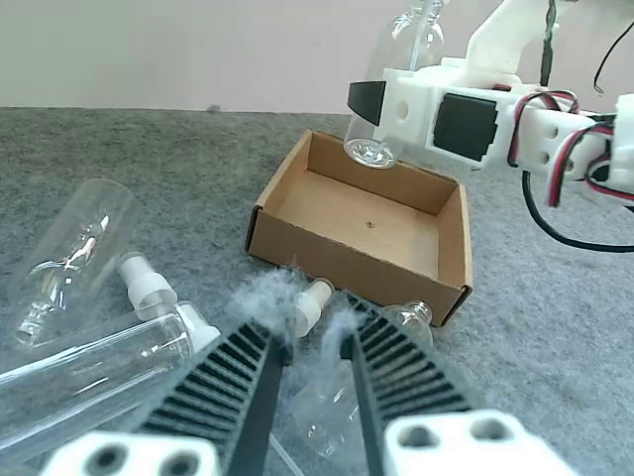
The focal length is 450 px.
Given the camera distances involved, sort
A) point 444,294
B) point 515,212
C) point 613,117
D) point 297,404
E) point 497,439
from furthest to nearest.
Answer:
1. point 515,212
2. point 444,294
3. point 297,404
4. point 613,117
5. point 497,439

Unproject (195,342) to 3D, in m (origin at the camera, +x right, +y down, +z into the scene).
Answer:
(-0.062, 0.055, 0.232)

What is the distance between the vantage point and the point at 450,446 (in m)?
0.073

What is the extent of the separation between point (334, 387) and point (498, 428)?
185 mm

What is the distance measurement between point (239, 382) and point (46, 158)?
329 millimetres

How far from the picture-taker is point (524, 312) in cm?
35.2

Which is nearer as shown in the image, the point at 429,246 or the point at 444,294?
the point at 444,294

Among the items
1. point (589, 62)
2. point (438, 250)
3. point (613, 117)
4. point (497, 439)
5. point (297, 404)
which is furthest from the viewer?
point (589, 62)

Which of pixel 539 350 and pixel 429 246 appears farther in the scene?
pixel 429 246

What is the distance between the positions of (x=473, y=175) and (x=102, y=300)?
0.434 meters

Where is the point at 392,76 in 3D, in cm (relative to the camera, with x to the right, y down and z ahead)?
(4.0, -8.3, 23.5)

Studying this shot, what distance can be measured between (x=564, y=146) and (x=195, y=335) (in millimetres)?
189

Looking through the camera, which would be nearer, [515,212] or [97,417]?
[97,417]

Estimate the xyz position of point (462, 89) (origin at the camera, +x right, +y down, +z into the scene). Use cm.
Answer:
(6.5, -6.6, 20.2)

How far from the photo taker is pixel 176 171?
0.384 metres

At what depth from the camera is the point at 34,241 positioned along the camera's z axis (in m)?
0.281

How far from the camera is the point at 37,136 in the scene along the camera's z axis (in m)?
0.370

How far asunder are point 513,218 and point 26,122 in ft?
1.543

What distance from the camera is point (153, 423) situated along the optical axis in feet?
0.280

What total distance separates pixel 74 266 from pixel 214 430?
229mm

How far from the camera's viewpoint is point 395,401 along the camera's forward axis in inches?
3.59

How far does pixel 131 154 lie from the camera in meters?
0.385

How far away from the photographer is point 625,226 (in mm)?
529
